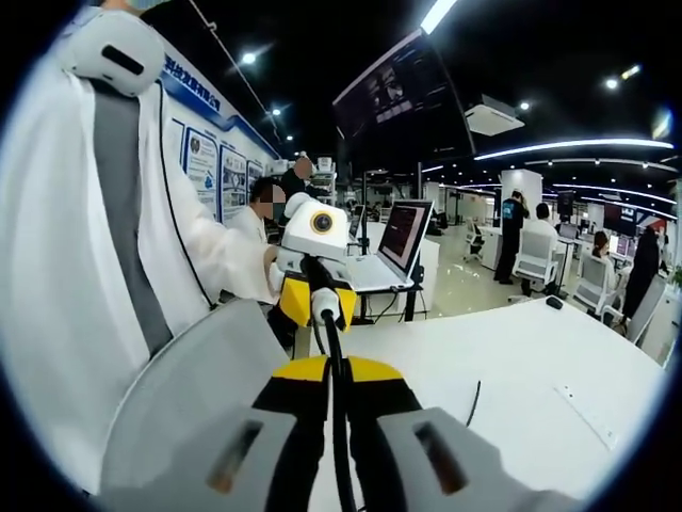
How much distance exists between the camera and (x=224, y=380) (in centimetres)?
24.1

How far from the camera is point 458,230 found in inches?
186.60

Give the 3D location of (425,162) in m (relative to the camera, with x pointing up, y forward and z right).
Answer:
(0.261, 0.554, 0.234)

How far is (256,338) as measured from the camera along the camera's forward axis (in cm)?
34.1

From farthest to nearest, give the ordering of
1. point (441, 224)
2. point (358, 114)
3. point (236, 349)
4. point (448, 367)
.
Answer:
point (441, 224)
point (358, 114)
point (448, 367)
point (236, 349)

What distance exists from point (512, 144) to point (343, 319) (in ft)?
15.779

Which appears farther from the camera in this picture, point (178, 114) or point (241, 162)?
point (241, 162)

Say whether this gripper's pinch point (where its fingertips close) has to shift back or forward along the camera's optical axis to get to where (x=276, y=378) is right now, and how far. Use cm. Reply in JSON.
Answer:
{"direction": "back", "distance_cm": 4.4}

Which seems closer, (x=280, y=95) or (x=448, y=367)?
(x=448, y=367)

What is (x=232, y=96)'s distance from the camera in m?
2.091

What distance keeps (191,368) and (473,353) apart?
61.8cm

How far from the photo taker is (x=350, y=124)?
78.1 centimetres

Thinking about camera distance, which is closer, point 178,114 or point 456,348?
point 456,348

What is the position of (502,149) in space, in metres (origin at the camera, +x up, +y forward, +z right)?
(2.153, 3.282, 3.251)

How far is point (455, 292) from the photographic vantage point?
2.638 m

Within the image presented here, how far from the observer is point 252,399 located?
0.888ft

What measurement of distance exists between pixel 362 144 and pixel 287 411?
34.08 inches

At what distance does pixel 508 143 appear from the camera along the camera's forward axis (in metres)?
2.977

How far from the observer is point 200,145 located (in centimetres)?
172.9

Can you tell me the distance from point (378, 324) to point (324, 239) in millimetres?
495

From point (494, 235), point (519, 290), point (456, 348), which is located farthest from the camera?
point (494, 235)

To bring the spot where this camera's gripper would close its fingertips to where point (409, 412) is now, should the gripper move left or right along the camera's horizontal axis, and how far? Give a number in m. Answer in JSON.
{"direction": "right", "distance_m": 0.018}

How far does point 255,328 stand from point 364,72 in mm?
778

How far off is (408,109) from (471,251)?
4.163 metres

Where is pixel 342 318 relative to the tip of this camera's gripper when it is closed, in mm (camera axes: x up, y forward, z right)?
(12, 50, -3)

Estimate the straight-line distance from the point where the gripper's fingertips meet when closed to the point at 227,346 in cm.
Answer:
23.5

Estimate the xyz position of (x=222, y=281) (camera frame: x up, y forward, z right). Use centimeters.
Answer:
(-4.1, 33.6, -19.9)
